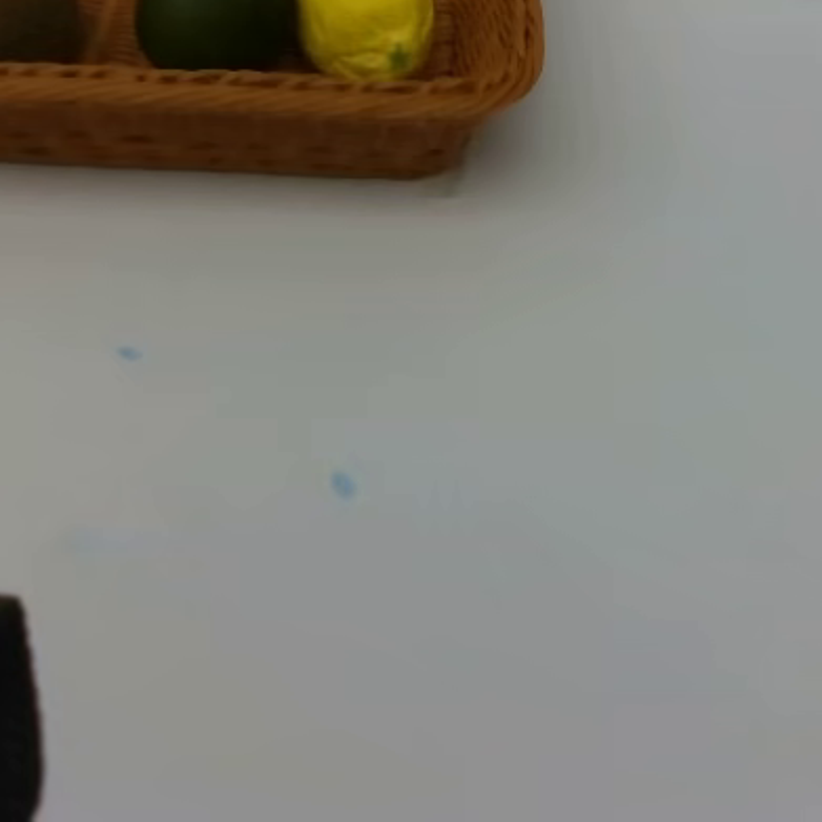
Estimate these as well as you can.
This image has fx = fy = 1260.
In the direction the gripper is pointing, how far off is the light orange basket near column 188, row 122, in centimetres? 41.0 centimetres along the approach axis.
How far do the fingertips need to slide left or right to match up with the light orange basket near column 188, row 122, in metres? Looks like 0.120 metres left.
